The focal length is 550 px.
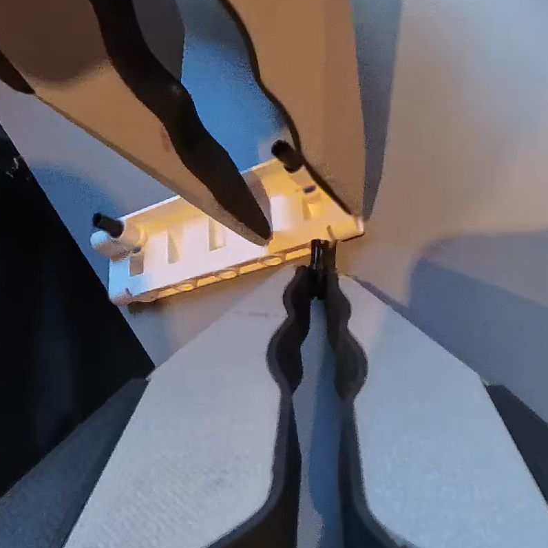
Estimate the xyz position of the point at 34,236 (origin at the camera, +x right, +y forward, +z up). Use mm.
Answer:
(-107, 266, 14)

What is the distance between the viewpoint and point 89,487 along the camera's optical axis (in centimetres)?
7.6

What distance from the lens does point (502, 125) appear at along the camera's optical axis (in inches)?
5.58

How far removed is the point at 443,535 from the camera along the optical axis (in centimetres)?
6.5

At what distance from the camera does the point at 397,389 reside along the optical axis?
3.62 inches

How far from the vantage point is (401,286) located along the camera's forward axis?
147 millimetres

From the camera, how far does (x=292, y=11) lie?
109 mm

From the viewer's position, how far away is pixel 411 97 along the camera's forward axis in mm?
157

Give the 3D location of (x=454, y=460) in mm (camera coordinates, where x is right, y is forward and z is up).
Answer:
(27, 77, -28)

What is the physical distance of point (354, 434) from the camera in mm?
84

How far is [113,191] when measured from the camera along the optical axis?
0.692 feet
